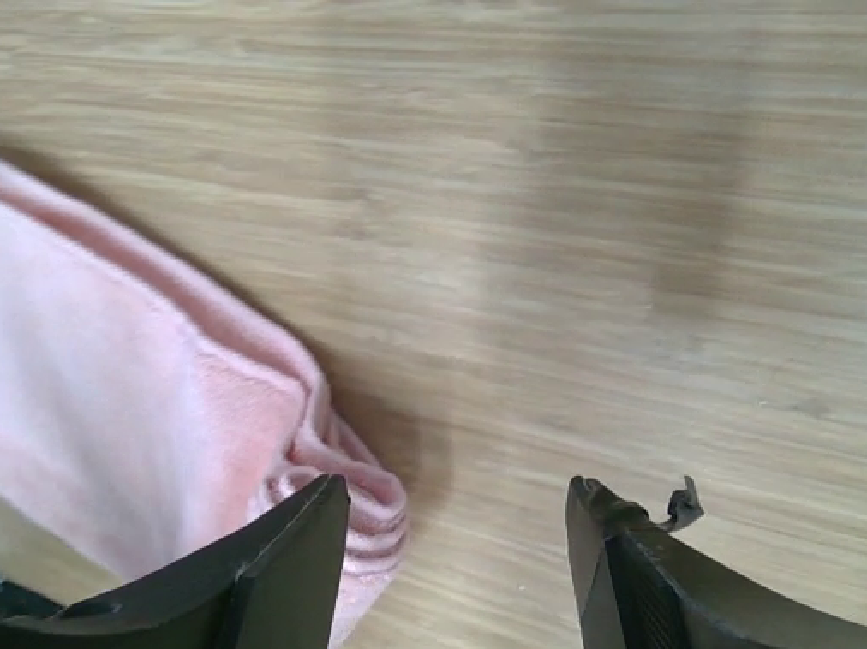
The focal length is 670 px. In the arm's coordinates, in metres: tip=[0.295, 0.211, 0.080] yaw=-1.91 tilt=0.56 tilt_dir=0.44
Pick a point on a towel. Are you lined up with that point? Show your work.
Towel: pixel (96, 381)
Where the gripper would land: (550, 371)
Error right in the image ≈ -0.189 m
Error up in the image ≈ -0.035 m
Image right, in the arm's axes = (cos(yaw), sin(yaw)) = (cos(-1.91), sin(-1.91)) = (-0.333, -0.943)
Image up, in the arm's axes = (-sin(yaw), cos(yaw)) = (0.943, -0.333)
Move = error right × image right + error up × image up = -0.189 × (-0.333, -0.943) + (-0.035) × (0.943, -0.333) = (0.030, 0.190) m
Goal = tip + move = (0.295, 0.211) + (0.030, 0.190) = (0.325, 0.401) m
Length of the move = √(0.030² + 0.190²) = 0.192 m
Lined up (within 0.02 m)? 0.192 ≥ 0.02, so no
